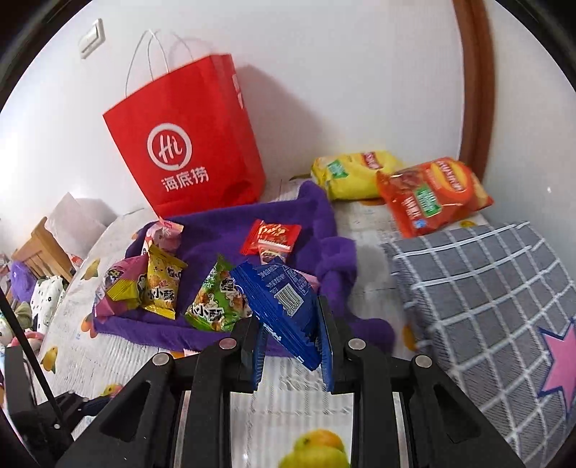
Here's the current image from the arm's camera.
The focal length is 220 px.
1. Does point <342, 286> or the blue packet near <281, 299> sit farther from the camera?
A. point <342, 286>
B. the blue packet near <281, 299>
A
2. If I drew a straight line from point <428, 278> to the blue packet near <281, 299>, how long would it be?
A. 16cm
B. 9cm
A
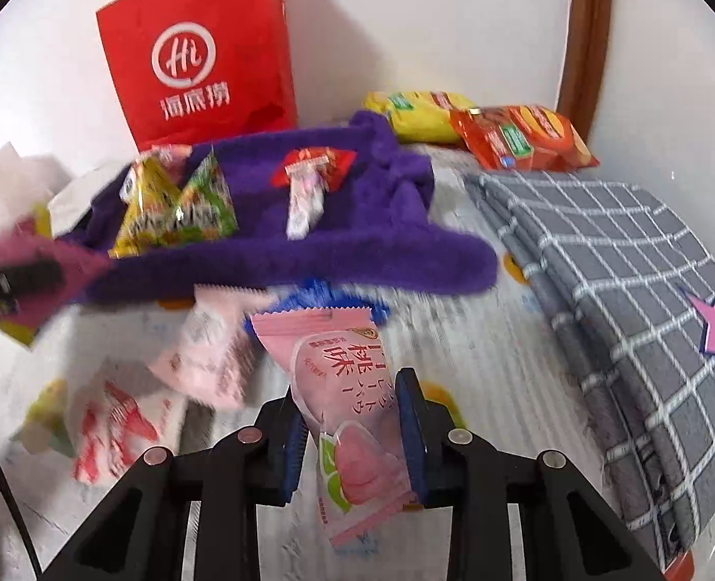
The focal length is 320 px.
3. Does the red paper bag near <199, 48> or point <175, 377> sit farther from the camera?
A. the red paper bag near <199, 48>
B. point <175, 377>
A
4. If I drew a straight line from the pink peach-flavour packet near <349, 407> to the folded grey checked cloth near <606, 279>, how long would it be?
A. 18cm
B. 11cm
A
